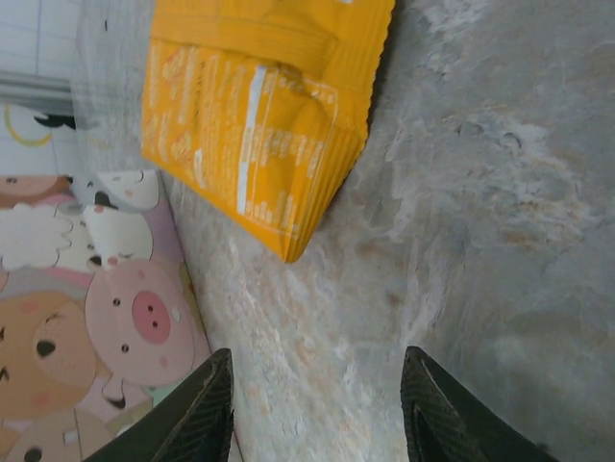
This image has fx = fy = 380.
**Question:** Tool tip moves 3.8 in along its heading. Still short of the yellow packet afterwards? (Y/N)
**Answer:** N

**Question:** how far should the hand go to the side and up or down to be in front of the yellow packet
**Answer:** left 0.8 in; up 2.3 in

